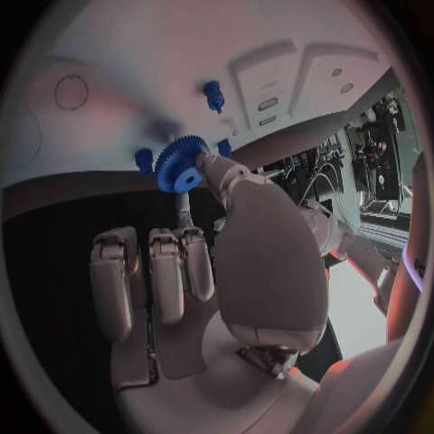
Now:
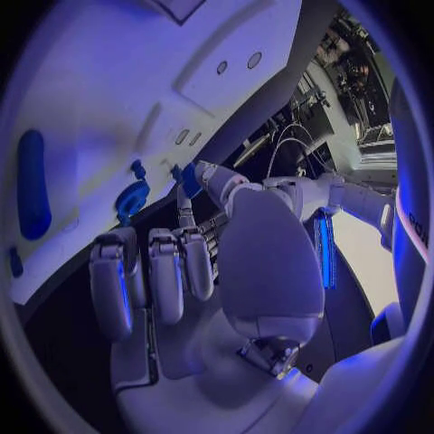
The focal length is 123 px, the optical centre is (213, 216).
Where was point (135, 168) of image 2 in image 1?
[214, 90]
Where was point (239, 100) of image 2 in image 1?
[309, 113]
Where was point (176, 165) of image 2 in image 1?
[228, 140]
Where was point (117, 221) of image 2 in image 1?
[133, 166]
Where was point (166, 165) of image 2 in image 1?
[224, 129]
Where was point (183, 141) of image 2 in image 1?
[261, 111]
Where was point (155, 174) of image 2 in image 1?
[208, 132]
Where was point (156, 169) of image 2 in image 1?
[215, 125]
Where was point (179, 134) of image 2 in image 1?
[268, 99]
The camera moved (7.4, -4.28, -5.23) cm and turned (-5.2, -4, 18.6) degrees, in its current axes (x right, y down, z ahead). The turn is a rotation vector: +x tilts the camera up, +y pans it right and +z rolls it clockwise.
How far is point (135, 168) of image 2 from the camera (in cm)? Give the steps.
In image 1: (214, 90)
Lens distortion: too large to triangulate
Depth by eye: about 12.8 cm
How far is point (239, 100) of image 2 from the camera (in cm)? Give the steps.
In image 1: (309, 113)
Lens distortion: too large to triangulate
Depth by eye: about 16.8 cm
